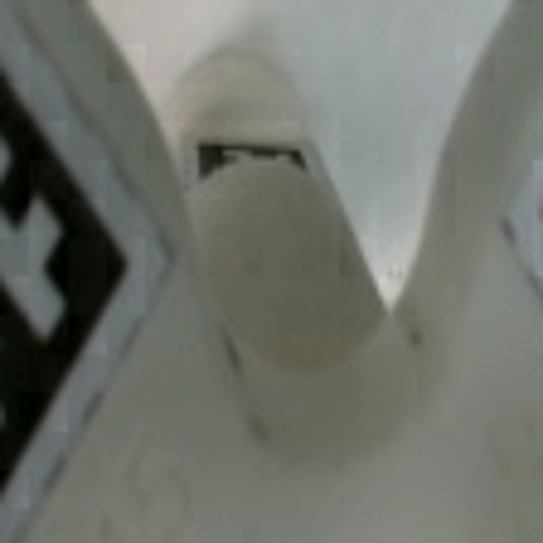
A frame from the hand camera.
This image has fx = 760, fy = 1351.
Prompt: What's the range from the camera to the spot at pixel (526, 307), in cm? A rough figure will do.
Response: 6 cm or so.

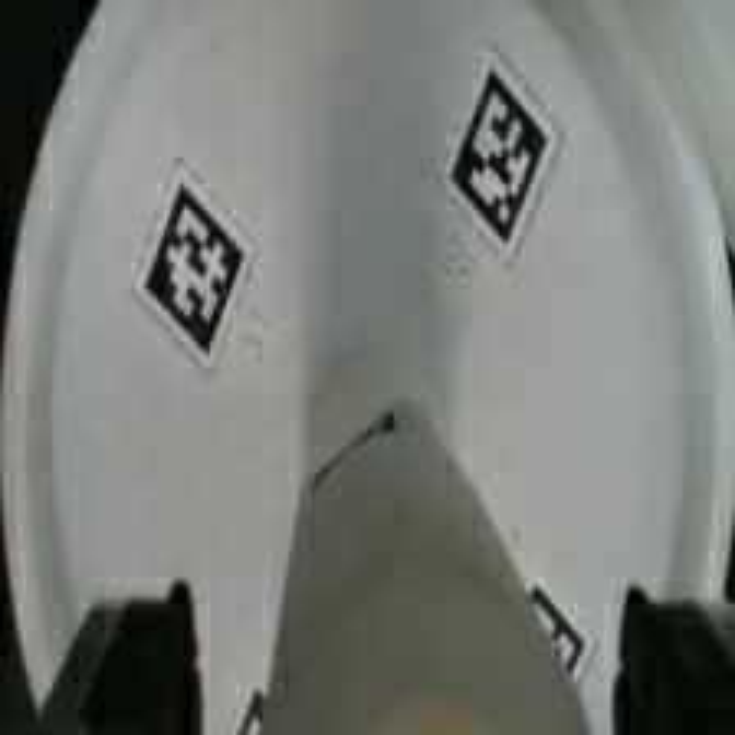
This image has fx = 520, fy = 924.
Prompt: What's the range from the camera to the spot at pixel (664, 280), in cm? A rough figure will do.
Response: 15 cm or so.

